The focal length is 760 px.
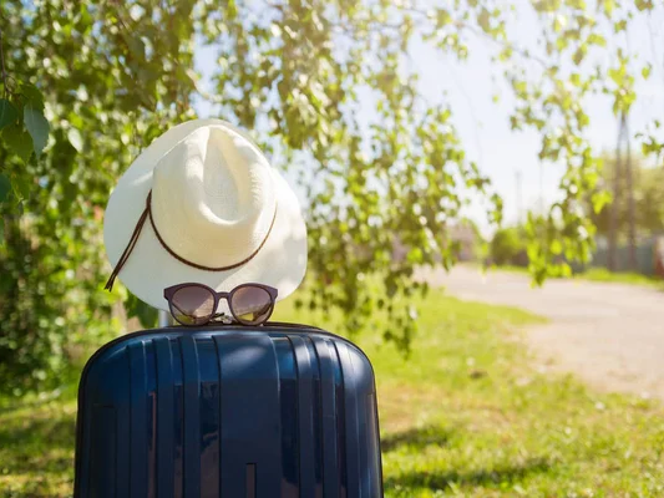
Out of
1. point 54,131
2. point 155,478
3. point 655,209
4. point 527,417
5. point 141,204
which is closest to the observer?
point 155,478

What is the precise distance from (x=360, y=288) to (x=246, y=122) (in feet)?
5.76

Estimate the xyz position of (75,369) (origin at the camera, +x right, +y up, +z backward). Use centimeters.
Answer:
(-233, -109, -691)

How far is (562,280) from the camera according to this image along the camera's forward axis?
23.6m

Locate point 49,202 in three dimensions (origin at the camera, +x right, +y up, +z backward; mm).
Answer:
(-1854, 306, -4982)

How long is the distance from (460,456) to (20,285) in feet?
13.3

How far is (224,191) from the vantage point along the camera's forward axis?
7.36 feet

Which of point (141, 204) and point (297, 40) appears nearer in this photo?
point (141, 204)

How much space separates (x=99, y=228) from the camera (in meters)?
6.76

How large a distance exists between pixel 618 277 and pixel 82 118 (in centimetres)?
2358

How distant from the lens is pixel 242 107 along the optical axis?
4.19 metres

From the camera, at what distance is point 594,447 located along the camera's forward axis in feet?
14.9

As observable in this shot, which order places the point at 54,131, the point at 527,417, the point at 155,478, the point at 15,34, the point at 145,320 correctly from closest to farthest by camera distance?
the point at 155,478, the point at 145,320, the point at 54,131, the point at 15,34, the point at 527,417

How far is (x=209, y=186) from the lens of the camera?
222cm

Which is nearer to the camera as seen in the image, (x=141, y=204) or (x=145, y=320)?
(x=141, y=204)

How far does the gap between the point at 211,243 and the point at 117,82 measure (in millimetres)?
1679

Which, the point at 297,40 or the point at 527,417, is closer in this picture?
the point at 297,40

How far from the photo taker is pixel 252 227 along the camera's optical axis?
2.16m

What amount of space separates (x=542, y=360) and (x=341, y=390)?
286 inches

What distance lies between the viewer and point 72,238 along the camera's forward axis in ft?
19.2

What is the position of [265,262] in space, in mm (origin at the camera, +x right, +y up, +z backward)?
(-200, -40, -2299)

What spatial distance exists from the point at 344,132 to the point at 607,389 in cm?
375

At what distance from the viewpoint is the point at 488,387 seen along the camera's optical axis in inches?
272
